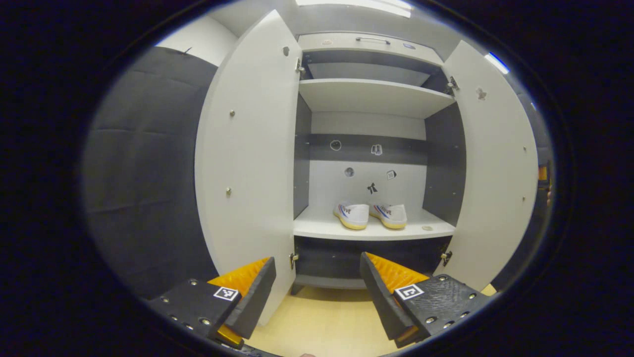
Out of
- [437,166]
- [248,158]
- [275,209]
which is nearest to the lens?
[248,158]

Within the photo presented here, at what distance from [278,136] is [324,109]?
1.270 feet

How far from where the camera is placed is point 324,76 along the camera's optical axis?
51.9 centimetres

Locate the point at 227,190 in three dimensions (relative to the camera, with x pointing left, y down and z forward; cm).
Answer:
(10.5, 1.4, 16.4)

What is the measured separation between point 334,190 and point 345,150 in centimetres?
19.3

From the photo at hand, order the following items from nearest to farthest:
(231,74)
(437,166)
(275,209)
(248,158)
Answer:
(231,74) < (248,158) < (275,209) < (437,166)

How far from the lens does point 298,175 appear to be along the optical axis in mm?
520

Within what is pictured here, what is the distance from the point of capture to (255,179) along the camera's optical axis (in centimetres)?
22.8

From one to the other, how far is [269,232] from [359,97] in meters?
0.515

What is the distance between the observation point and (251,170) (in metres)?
0.216

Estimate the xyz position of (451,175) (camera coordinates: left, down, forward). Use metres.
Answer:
(-0.450, -0.014, 0.382)

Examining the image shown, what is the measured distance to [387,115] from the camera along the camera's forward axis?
1.882 ft

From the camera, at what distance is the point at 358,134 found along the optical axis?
1.990 feet

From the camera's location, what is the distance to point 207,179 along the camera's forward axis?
5.25 inches

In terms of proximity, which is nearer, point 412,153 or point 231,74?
point 231,74

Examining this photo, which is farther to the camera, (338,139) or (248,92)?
(338,139)

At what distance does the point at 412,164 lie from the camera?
0.582 meters

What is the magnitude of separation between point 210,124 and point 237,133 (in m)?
0.048

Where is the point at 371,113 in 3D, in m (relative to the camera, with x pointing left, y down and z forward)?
(-0.231, -0.313, 0.584)

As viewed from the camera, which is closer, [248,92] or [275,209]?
[248,92]

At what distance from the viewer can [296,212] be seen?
1.714ft

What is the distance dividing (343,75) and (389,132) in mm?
328

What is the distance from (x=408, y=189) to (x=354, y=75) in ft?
1.919
